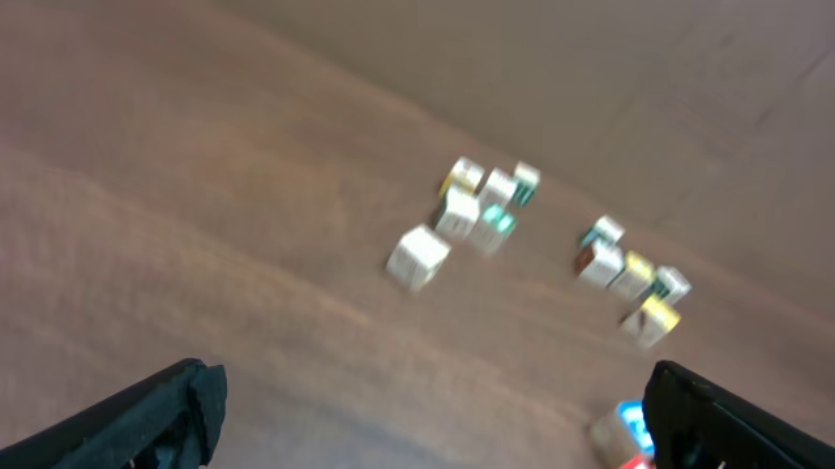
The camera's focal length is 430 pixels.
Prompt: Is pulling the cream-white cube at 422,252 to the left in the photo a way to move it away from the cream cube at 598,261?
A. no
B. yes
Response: B.

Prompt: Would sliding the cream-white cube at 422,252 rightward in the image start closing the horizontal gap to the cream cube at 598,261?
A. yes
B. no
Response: A.

